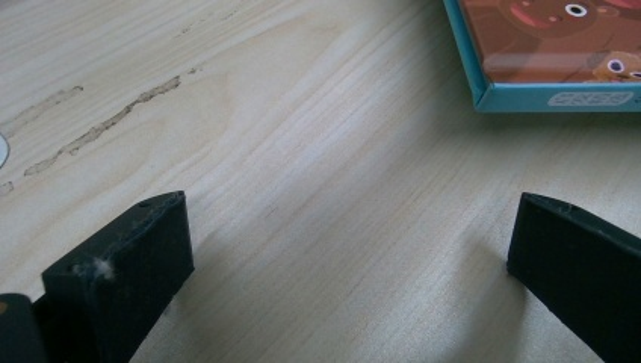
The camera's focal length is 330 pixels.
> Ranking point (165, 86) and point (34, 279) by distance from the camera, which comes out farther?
point (165, 86)
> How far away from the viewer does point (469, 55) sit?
roughly 0.091 m
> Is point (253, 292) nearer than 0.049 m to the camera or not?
no
